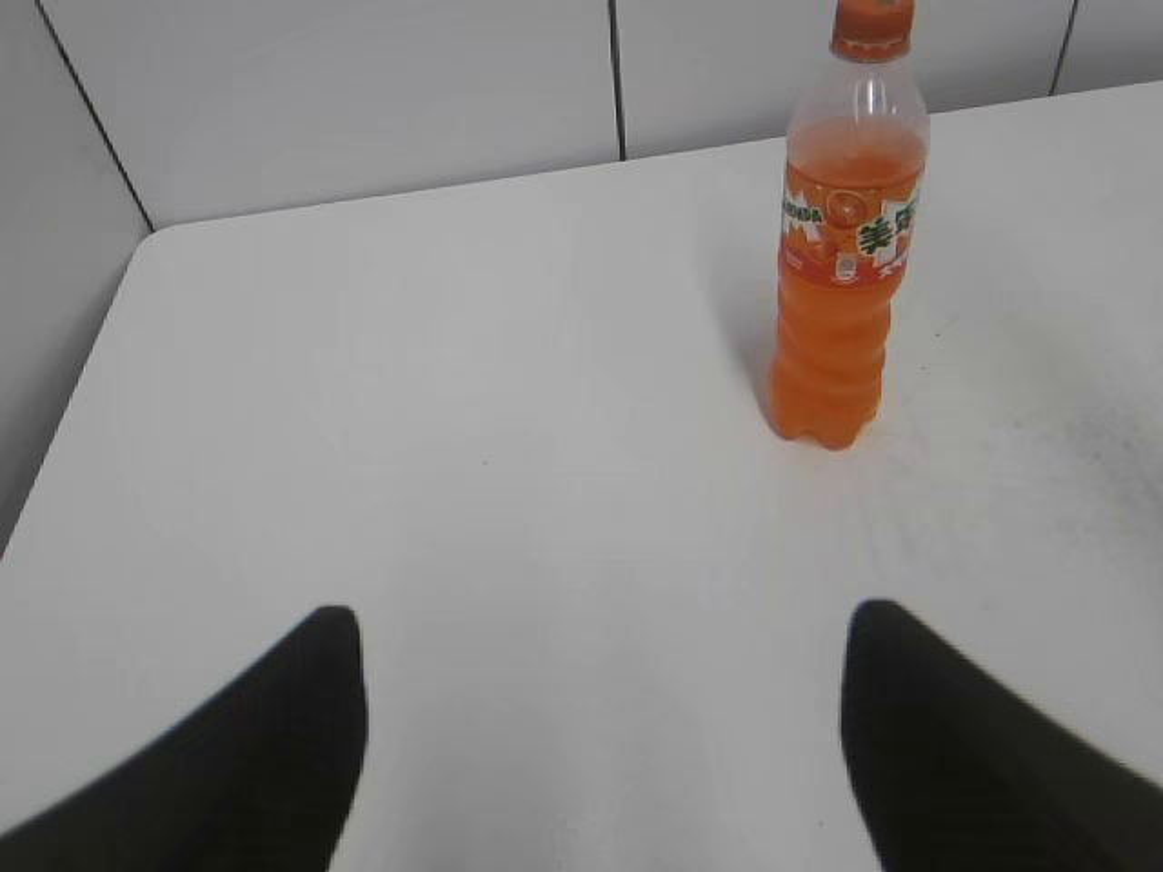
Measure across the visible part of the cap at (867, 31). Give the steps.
True size ≈ 3.0 cm
Edges: (833, 31), (911, 31)
Size in the image = 911 − 833 = 78 px
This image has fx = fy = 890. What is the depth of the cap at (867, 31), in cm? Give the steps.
Depth = focal length × true size / size in the image = 890 × 3.0 / 78 = 34.2 cm
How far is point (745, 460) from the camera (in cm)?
50.7
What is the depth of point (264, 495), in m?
0.525
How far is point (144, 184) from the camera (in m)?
0.728
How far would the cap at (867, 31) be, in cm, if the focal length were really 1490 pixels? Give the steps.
Depth = focal length × true size / size in the image = 1490 × 3.0 / 78 = 57.3 cm
